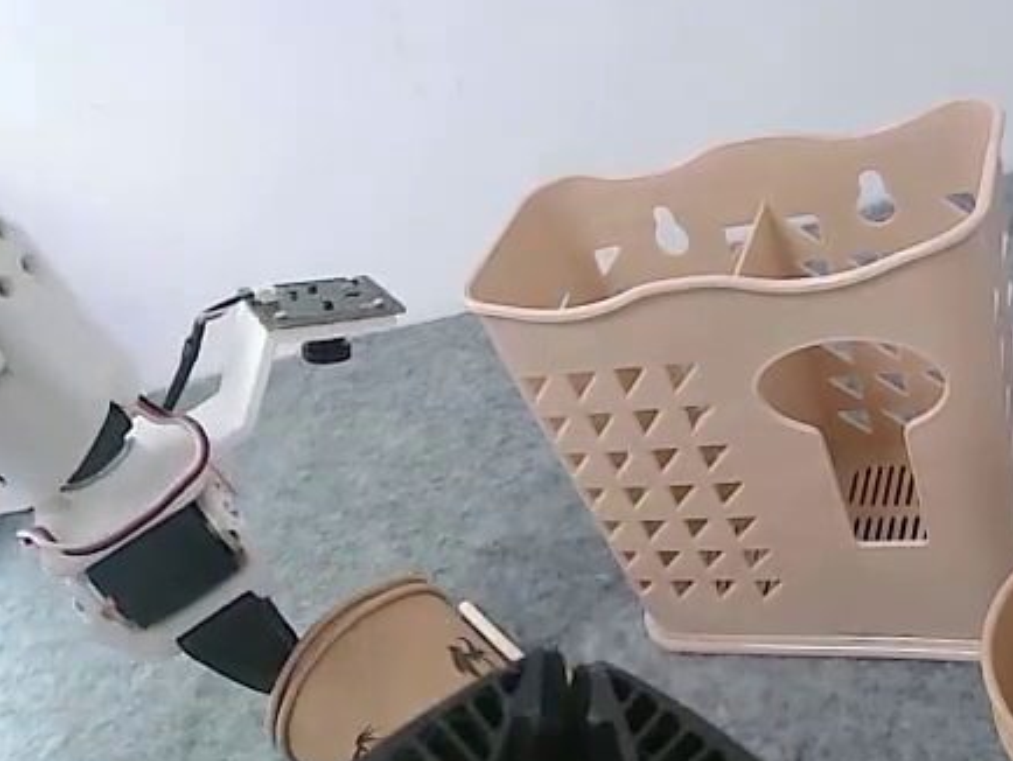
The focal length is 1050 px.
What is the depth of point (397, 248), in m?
0.621
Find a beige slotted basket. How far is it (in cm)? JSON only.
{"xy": [755, 337], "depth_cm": 27.2}
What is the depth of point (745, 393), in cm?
28.7
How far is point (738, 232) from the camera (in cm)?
33.2
